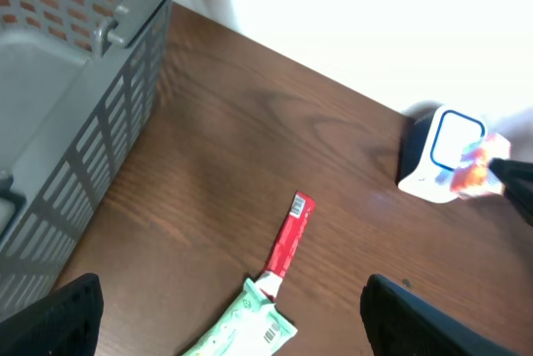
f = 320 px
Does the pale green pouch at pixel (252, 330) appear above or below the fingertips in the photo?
below
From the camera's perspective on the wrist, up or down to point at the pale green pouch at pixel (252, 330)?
down
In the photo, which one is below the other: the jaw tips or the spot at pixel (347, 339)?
the spot at pixel (347, 339)
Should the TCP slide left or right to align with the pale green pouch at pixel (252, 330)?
right
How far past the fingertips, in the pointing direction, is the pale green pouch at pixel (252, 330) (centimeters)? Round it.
18
